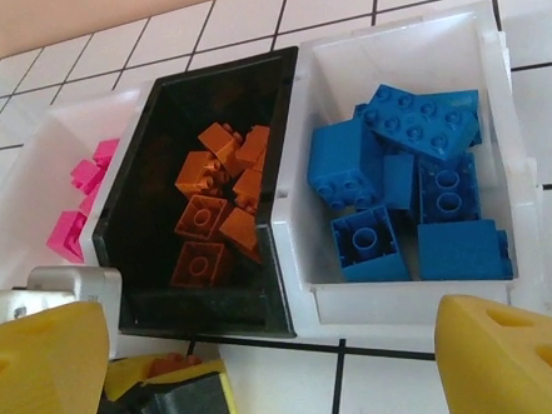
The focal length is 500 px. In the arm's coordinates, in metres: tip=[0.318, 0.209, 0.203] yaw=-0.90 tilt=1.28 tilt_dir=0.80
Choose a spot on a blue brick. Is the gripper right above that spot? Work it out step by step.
Blue brick: at (467, 250)
Going straight down, the gripper lands: below the picture
Gap right in the picture ~ 0.042 m
Gap up in the picture ~ 0.094 m
Picture right, in the arm's axes = (cos(yaw), sin(yaw)) = (cos(-0.90), sin(-0.90)) = (0.622, -0.783)
Picture up, in the arm's axes = (-sin(yaw), cos(yaw)) = (0.783, 0.622)
Move = gap right * picture right + gap up * picture up = 0.042 * (0.622, -0.783) + 0.094 * (0.783, 0.622) = (0.100, 0.026) m
New position = tip + move = (0.318, 0.209) + (0.100, 0.026) = (0.418, 0.235) m
Length of the move = sqrt(0.100**2 + 0.026**2) = 0.103 m
Lined up (within 0.02 m)? 0.103 >= 0.02, so no
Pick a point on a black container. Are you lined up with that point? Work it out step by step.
Black container: at (242, 94)
Going straight down, the gripper lands: below the picture
Gap right in the picture ~ -0.073 m
Gap up in the picture ~ 0.248 m
Picture right, in the arm's axes = (cos(yaw), sin(yaw)) = (cos(-0.90), sin(-0.90)) = (0.622, -0.783)
Picture up, in the arm's axes = (-sin(yaw), cos(yaw)) = (0.783, 0.622)
Move = gap right * picture right + gap up * picture up = -0.073 * (0.622, -0.783) + 0.248 * (0.783, 0.622) = (0.149, 0.211) m
New position = tip + move = (0.318, 0.209) + (0.149, 0.211) = (0.467, 0.420) m
Length of the move = sqrt(0.149**2 + 0.211**2) = 0.258 m
Lined up (within 0.02 m)? 0.258 >= 0.02, so no
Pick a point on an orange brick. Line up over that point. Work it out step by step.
Orange brick: at (217, 138)
Going straight down, the gripper lands: below the picture
Gap right in the picture ~ -0.104 m
Gap up in the picture ~ 0.233 m
Picture right, in the arm's axes = (cos(yaw), sin(yaw)) = (cos(-0.90), sin(-0.90)) = (0.622, -0.783)
Picture up, in the arm's axes = (-sin(yaw), cos(yaw)) = (0.783, 0.622)
Move = gap right * picture right + gap up * picture up = -0.104 * (0.622, -0.783) + 0.233 * (0.783, 0.622) = (0.118, 0.226) m
New position = tip + move = (0.318, 0.209) + (0.118, 0.226) = (0.436, 0.435) m
Length of the move = sqrt(0.118**2 + 0.226**2) = 0.255 m
Already lined up (within 0.02 m)? 0.255 >= 0.02, so no
